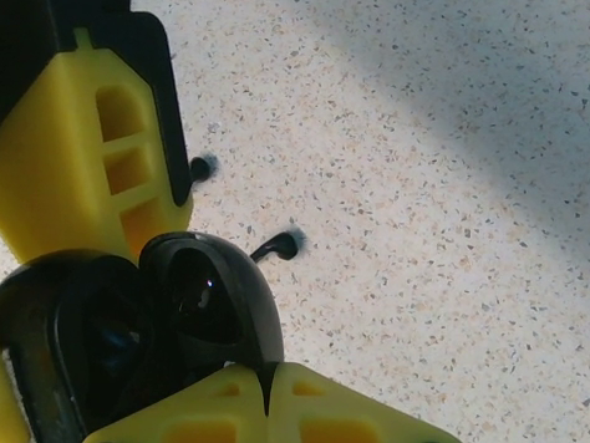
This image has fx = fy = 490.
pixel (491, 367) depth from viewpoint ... 10.2 inches
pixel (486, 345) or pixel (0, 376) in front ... Pixel (0, 376)
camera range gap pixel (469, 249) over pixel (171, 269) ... 7.2 inches
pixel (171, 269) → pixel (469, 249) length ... 8.6 inches
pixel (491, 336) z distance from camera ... 10.3 inches
